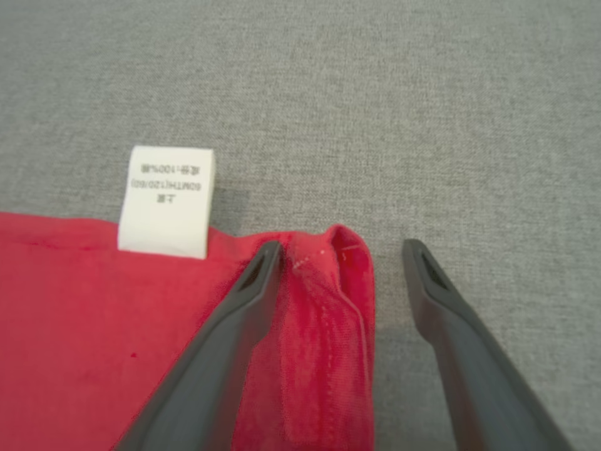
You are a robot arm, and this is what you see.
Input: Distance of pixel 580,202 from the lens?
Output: 9.8 centimeters.
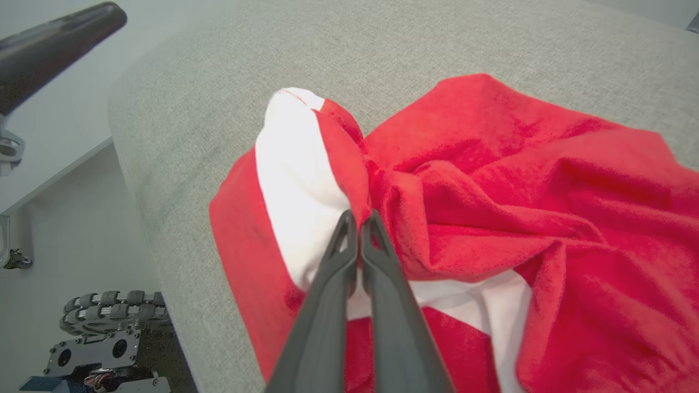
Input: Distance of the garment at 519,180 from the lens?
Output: 11.5 centimeters.
